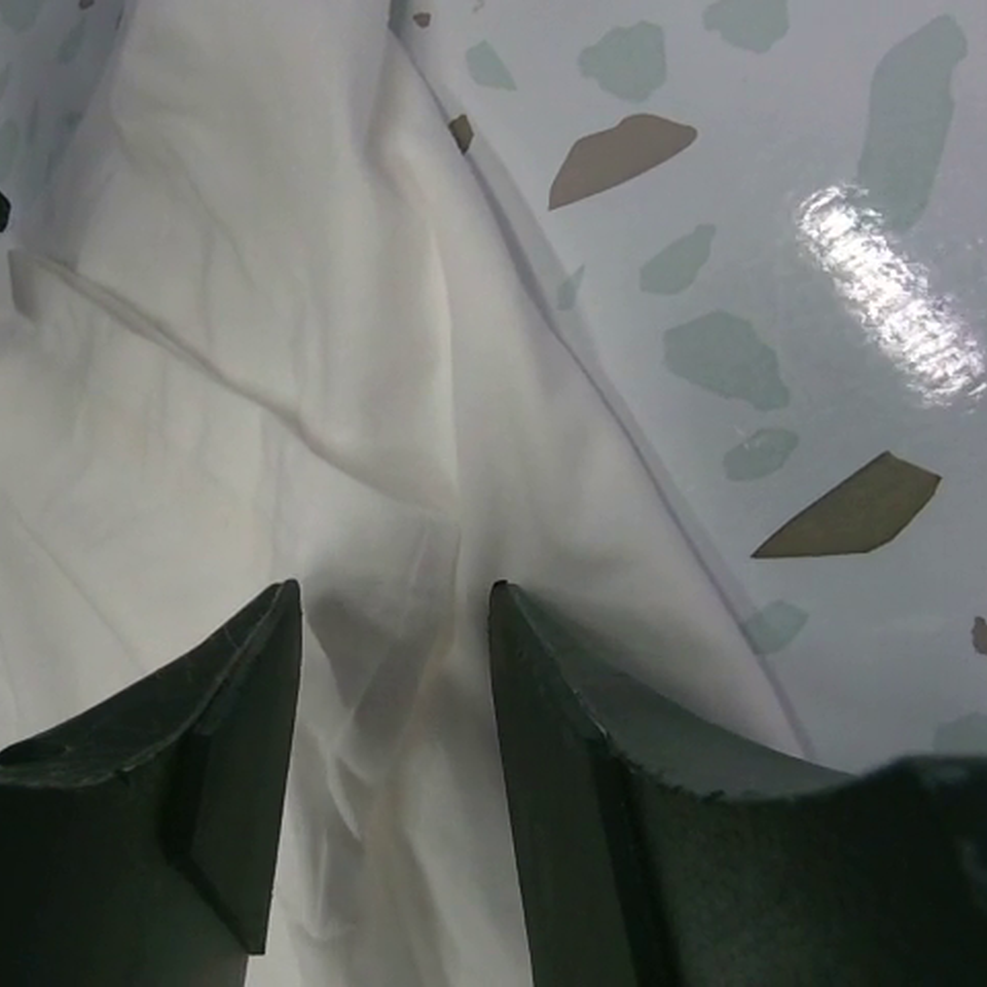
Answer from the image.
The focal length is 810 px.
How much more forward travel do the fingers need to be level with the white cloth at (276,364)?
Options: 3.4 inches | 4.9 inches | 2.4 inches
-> 2.4 inches
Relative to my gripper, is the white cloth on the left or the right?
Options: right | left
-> left
